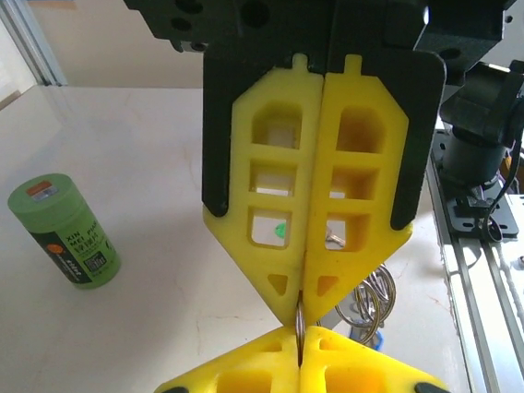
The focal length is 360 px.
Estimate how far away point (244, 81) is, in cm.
7.7
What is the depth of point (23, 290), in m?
0.356
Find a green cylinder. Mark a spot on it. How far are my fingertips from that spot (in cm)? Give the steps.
Where the fingertips would meet: at (301, 347), depth ≈ 9.4 cm
Green cylinder: at (65, 230), depth ≈ 30.1 cm
Ahead = object depth - fingertip depth = 30.1 - 9.4 = 20.7 cm
Right of the fingertips ≈ -19.5 cm
Down from the fingertips ≈ -2.0 cm
Straight-line distance = sqrt(ahead^2 + right^2 + down^2) = sqrt(20.7^2 + (-19.5)^2 + (-2.0)^2) = 28.5 cm
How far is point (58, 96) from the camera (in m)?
0.663
